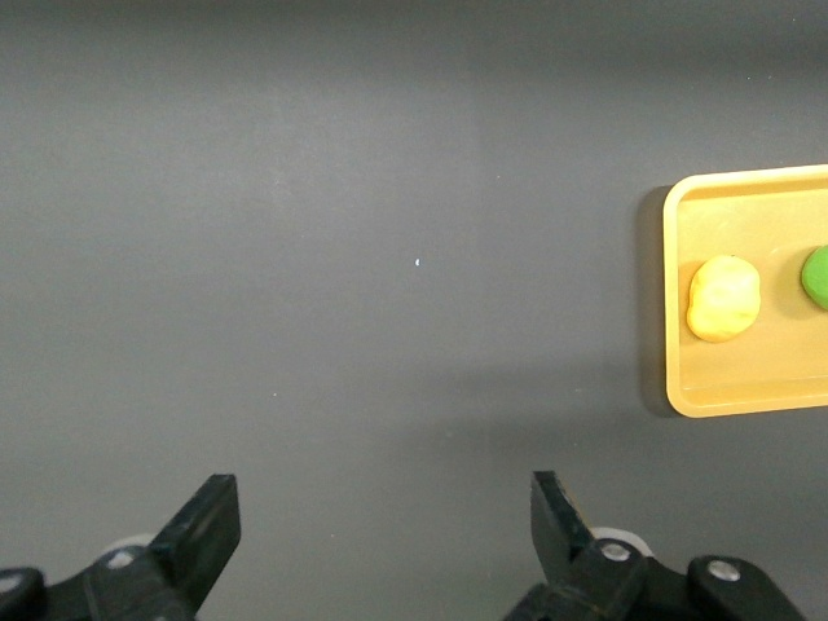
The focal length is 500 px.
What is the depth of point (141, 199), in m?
0.534
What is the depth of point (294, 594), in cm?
59.9
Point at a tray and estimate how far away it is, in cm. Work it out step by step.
Pixel: (763, 216)
Endpoints: (745, 172), (745, 412)
Span in the image = 412 - 172 = 240 px
True span: about 26.0 cm
Distance from the camera = focal length * true span / span in the image = 500 * 26.0 / 240 = 54.2 cm
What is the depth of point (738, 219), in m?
0.549
